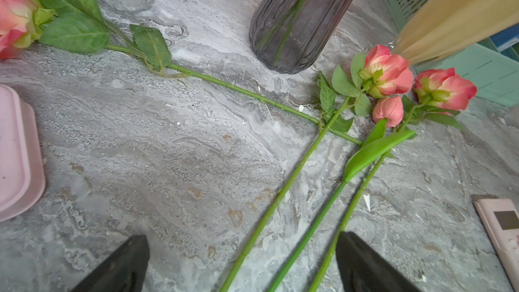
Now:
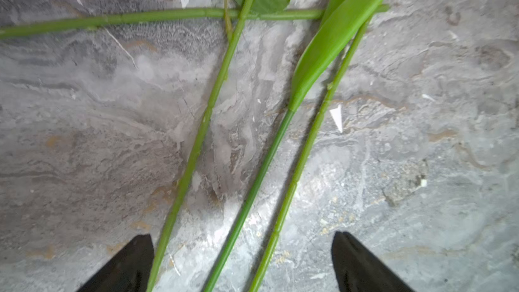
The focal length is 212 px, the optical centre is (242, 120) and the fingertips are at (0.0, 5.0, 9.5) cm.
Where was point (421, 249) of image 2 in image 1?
out of view
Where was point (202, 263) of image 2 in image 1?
[278, 255]
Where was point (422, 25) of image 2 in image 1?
[411, 174]
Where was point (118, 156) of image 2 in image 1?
[252, 160]
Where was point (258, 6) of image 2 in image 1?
[334, 126]
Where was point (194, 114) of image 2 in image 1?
[294, 159]
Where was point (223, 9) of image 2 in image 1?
[318, 120]
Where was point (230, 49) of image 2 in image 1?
[319, 137]
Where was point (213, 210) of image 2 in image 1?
[292, 220]
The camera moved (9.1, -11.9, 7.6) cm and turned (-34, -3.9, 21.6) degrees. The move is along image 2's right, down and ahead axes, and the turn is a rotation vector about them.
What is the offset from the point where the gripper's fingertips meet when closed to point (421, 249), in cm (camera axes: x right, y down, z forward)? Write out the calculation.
Same point in image 1: out of view, so can't triangulate
Estimated depth ≈ 17.4 cm
Right of the camera ≈ 14.8 cm
Down from the camera ≈ 10.0 cm
From the fingertips = (right, down, depth) - fingertips = (14.8, 10.0, 17.4) - (0.0, 5.0, 9.5) = (14.8, 5.0, 7.9) cm
Would the fingertips close on that exact spot? no
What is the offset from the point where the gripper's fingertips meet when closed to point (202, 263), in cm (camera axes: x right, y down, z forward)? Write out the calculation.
Same point in image 1: (278, 255)
Lens distortion: small
Without the rotation = (278, 255) rotated by (34, 3.9, -21.6) degrees = (306, 96)
Disparity in y = 96 - 263 = -167 px
Pixels from centre = 96 - 120 = -24 px
Depth = (focal length · move down - pixels from centre · move ahead) / disparity = (212 · (-11.9) - (-24) · 7.6) / (-167) = (-2522.8 - (-182.4)) / (-167) = -2340.4 / (-167) = 14.0 cm
Right of the camera ≈ -2.6 cm
Down from the camera ≈ 8.9 cm
From the fingertips = (right, down, depth) - fingertips = (-2.6, 8.9, 14.0) - (0.0, 5.0, 9.5) = (-2.6, 3.9, 4.5) cm
Would the fingertips close on that exact spot? no
